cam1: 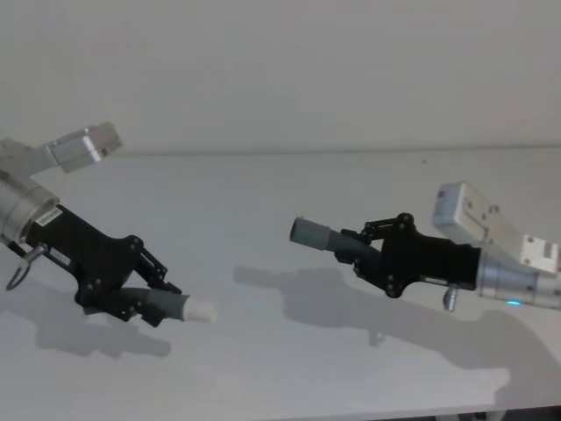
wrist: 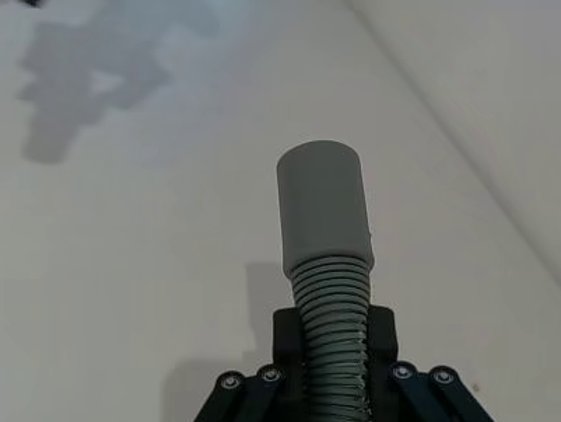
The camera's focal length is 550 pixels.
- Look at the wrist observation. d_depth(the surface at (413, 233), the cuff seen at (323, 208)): 9.6 inches
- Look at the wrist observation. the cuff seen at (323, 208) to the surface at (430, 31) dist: 19.2 inches
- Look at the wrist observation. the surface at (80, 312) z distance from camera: 10.7 inches
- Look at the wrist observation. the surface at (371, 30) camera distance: 27.1 inches
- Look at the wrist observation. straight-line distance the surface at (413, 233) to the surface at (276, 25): 10.0 inches
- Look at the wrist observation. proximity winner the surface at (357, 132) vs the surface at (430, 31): the surface at (357, 132)
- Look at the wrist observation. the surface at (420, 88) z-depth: 22.7 inches
